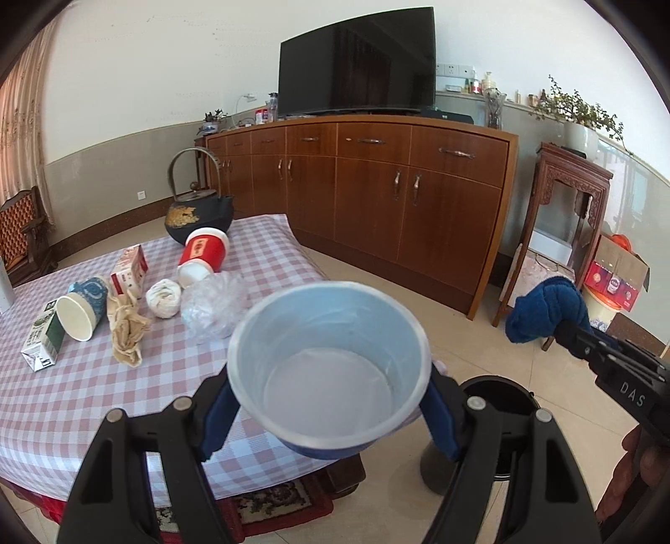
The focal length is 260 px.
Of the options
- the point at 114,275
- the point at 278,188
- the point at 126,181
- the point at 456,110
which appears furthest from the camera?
the point at 126,181

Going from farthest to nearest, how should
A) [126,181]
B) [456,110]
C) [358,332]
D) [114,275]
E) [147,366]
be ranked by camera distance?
[126,181] → [456,110] → [114,275] → [147,366] → [358,332]

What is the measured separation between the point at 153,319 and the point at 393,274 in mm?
1069

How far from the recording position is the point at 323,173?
121.3 cm

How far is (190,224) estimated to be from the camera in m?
0.403

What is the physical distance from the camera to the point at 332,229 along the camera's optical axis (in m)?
1.332

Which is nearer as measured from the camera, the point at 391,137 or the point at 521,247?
the point at 521,247

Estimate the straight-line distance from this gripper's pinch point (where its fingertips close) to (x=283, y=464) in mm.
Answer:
128

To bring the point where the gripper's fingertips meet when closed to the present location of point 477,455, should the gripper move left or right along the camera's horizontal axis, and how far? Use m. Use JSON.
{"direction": "right", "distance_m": 0.041}

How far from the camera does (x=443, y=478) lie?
0.373m

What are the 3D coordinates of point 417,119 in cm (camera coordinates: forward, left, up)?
(79.1, -34.7, 63.9)

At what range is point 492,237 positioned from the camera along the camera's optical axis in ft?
2.610

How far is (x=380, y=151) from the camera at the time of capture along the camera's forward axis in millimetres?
962

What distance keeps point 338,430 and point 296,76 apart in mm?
1965

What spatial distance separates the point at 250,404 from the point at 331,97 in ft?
5.514

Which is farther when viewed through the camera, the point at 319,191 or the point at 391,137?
the point at 319,191

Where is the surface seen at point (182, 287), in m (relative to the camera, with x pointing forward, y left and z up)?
(0.307, 0.196, -0.003)

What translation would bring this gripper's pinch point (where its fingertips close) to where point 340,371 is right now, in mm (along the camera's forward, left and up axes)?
(-3, -7, -10)

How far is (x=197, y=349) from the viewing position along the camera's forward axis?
0.234 metres

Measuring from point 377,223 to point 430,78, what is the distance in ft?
2.648

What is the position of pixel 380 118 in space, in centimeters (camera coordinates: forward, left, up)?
(89.0, -21.9, 69.7)

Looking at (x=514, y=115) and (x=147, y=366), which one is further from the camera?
(x=514, y=115)

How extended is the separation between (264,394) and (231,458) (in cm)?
9.6

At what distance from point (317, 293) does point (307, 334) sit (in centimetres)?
2.3

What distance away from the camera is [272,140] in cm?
134.9

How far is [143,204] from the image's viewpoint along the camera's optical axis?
206.7cm

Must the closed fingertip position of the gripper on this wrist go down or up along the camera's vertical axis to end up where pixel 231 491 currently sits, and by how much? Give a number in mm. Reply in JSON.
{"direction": "down", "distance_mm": 164}
